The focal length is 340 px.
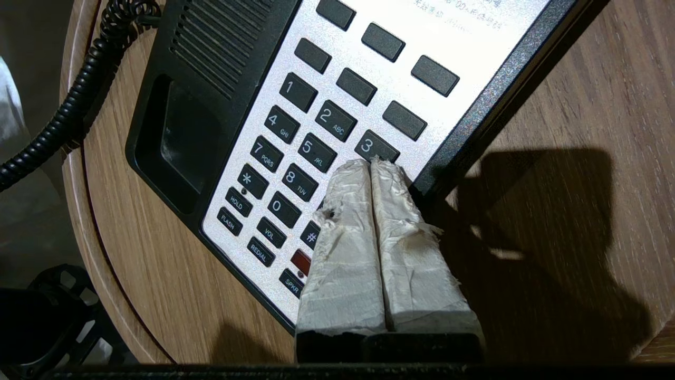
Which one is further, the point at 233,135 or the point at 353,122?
the point at 233,135

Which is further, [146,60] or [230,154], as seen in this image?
[146,60]

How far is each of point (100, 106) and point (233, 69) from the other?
6.36 inches

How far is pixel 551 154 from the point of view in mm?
139

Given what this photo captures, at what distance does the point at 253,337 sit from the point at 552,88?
0.211 metres

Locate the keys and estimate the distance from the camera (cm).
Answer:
(317,153), 14.5 cm

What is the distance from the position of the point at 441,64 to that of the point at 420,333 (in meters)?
0.093

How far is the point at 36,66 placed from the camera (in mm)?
385

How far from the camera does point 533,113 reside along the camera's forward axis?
0.459ft

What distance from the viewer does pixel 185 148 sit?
190 mm

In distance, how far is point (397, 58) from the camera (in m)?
0.126

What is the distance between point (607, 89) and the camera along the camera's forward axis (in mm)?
130

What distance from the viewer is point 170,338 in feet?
0.796

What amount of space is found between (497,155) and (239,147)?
118mm

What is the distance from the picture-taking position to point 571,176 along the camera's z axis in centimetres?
13.7

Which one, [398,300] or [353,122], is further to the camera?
[353,122]

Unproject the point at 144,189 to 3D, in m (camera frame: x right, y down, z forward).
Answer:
(-0.140, -0.003, 0.244)

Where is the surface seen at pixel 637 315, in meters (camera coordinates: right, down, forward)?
(0.118, 0.048, 0.132)
